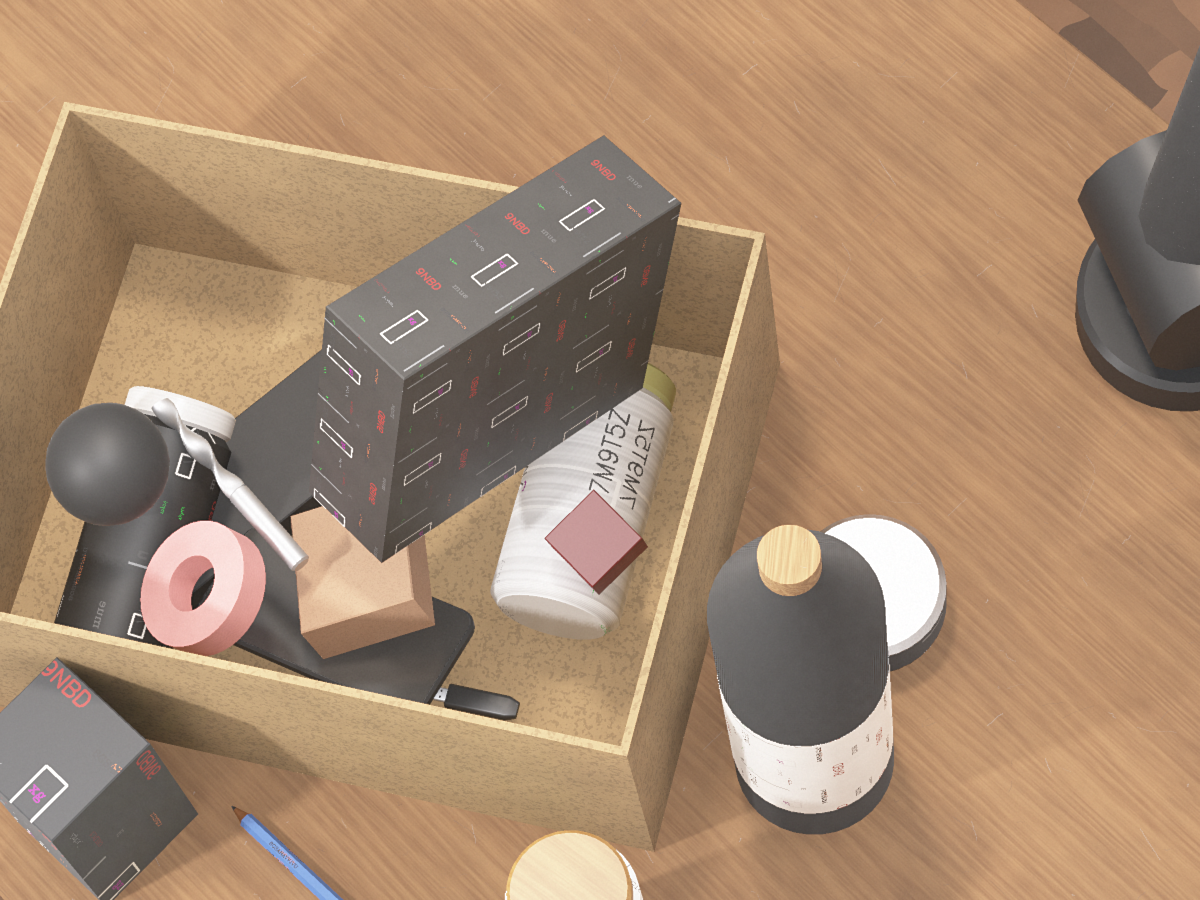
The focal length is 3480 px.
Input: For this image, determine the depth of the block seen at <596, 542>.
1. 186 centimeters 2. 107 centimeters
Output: 1
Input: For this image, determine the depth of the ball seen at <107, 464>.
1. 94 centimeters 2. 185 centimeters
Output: 2
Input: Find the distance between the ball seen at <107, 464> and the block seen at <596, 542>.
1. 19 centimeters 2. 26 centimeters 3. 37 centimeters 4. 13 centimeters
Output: 2
